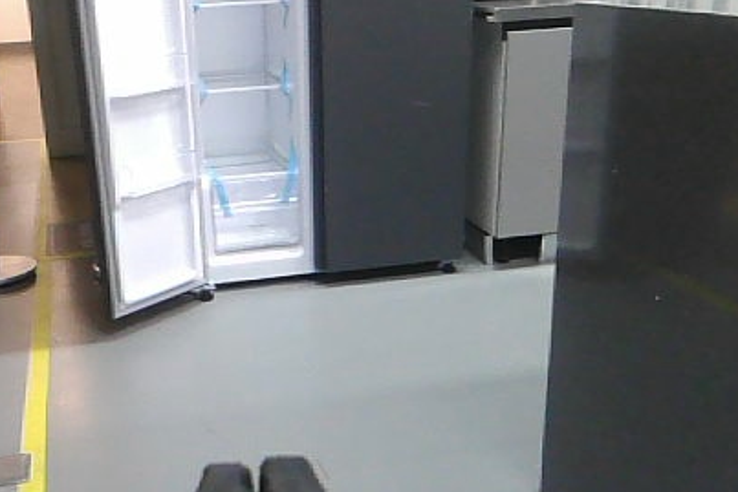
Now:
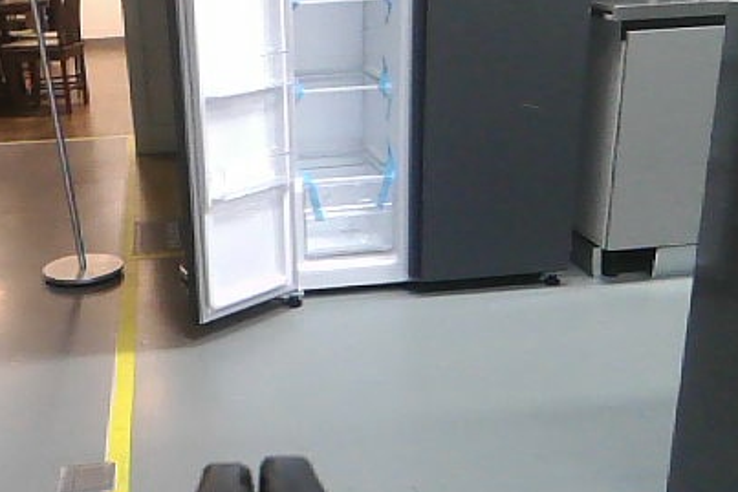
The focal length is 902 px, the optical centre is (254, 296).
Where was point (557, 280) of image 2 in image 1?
[453, 267]
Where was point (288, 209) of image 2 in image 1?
[196, 205]
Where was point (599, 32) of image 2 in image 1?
[482, 32]
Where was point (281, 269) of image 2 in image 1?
[191, 264]
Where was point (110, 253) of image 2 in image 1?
[23, 254]
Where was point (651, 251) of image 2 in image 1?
[537, 238]
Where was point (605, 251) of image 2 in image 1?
[495, 239]
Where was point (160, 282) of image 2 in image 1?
[74, 281]
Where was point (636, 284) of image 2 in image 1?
[526, 269]
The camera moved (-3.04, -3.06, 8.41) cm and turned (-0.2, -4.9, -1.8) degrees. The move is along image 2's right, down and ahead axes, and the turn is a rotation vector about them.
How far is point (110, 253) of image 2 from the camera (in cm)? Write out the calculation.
Match in image 1: (23, 254)
Lens distortion: small
Corrected for the turn = (23, 254) rotated by (0.2, 4.9, 1.8) degrees = (105, 246)
Parallax in y = 246 - 253 = -7 px, too small to triangulate
Estimated depth ≈ 324.4 cm
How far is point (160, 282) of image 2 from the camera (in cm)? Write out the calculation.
Match in image 1: (74, 281)
Lens distortion: small
Corrected for the turn = (74, 281) rotated by (0.2, 4.9, 1.8) degrees = (154, 274)
Parallax in y = 274 - 282 = -8 px, too small to triangulate
Estimated depth ≈ 291.0 cm
